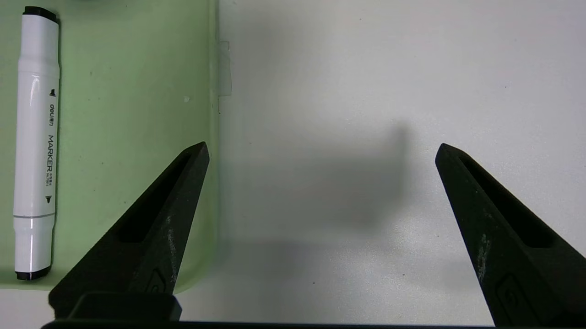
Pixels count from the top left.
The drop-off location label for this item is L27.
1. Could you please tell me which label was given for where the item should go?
The item should go to the location labelled L27.
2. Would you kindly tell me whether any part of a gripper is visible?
Yes, two dark gripper fingers are visible at the lower edges.
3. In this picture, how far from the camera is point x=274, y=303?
around 167 mm
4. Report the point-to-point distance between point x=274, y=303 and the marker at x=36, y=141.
around 160 mm
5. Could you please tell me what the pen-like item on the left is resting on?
On the green tray.
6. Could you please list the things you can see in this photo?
I can see a marker, a green tray, a pale surface and two dark gripper fingers.
